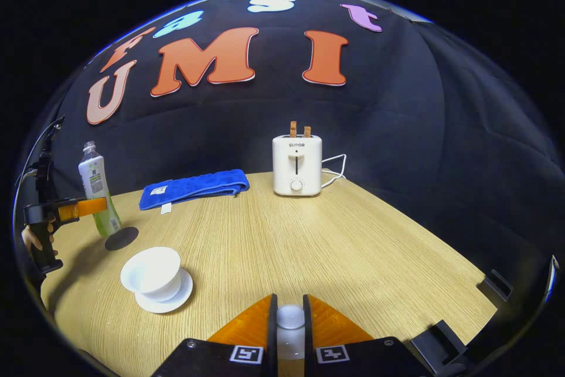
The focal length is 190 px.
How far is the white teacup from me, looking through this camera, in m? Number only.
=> 0.175
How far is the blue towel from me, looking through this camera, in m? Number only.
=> 0.525
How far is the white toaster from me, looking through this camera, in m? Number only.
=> 0.426
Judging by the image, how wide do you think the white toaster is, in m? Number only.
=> 0.125
